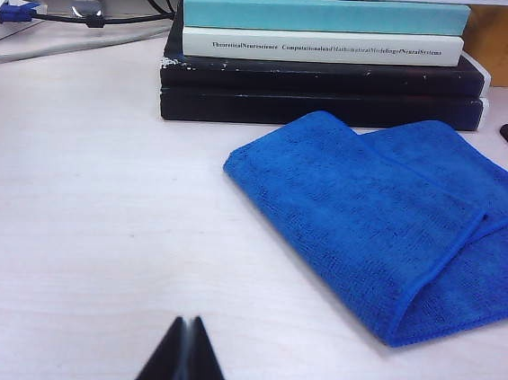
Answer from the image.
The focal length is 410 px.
How far should I advance the hand so its fingertips are level with the blue rag at pixel (381,219)?

~0.152 metres

Operator check: the blue rag at pixel (381,219) left or right of TCP?

right

